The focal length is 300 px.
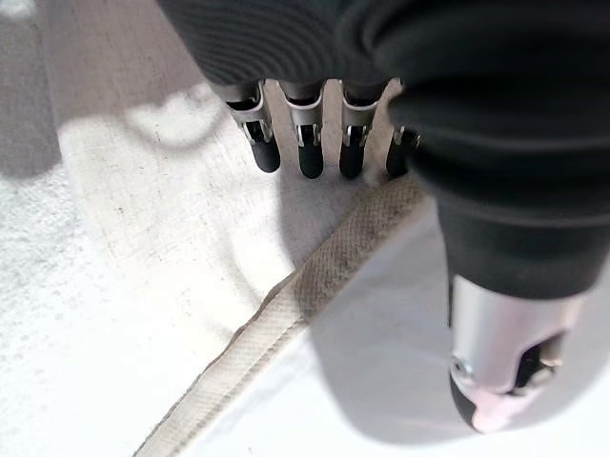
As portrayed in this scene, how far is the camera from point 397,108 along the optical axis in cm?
6.1

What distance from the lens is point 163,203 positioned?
0.562 feet

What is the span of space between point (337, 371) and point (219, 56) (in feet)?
0.448

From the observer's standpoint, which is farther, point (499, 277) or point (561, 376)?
point (561, 376)

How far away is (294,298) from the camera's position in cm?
14.5

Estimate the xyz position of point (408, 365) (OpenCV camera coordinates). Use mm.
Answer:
(48, 59, 147)

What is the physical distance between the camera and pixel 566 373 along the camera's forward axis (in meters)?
0.144

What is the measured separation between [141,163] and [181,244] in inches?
2.21

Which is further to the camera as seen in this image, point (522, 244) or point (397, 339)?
point (397, 339)

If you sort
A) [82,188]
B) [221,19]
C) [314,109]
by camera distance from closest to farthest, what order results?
[221,19] → [314,109] → [82,188]

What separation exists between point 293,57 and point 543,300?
7.8 centimetres

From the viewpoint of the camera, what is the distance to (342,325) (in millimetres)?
151

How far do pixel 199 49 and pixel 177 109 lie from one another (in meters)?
0.127

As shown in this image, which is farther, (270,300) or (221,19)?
(270,300)

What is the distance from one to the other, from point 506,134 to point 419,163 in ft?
0.065

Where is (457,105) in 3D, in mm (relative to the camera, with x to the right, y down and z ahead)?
(25, -24, 50)

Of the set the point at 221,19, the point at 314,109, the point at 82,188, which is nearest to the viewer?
the point at 221,19

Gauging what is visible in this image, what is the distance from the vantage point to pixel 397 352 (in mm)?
148

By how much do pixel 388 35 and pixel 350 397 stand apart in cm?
14.6

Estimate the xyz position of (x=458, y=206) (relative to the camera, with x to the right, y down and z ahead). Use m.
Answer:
(0.031, -0.008, 0.062)

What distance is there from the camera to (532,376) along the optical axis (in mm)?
84

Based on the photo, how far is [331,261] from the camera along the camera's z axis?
0.144 meters

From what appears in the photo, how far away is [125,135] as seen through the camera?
179mm
